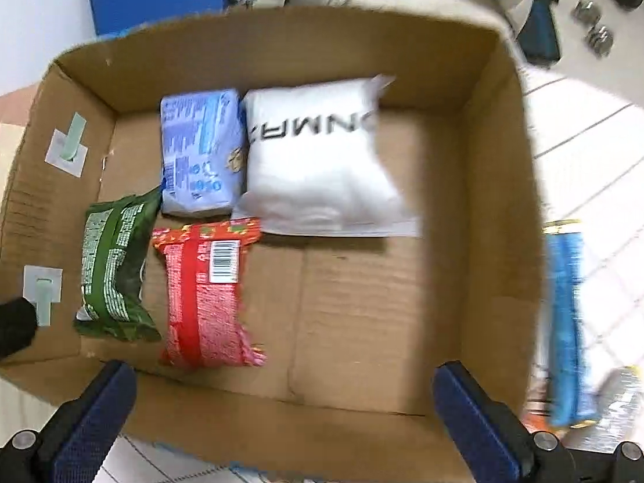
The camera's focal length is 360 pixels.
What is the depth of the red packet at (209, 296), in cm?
25.7
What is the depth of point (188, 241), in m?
0.249
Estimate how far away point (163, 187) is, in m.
0.266
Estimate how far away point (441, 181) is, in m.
0.249
